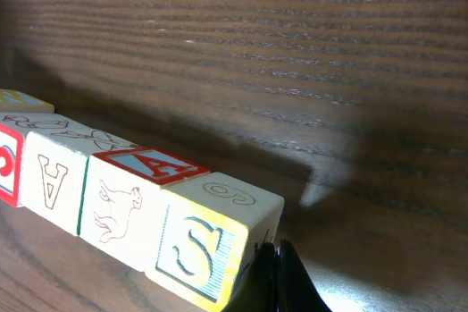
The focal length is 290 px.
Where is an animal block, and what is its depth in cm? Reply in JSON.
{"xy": [59, 150], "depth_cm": 9.2}
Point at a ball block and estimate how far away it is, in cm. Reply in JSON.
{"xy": [9, 126], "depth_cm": 10.0}
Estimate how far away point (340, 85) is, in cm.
9.0
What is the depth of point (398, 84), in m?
0.084
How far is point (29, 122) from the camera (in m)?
0.106
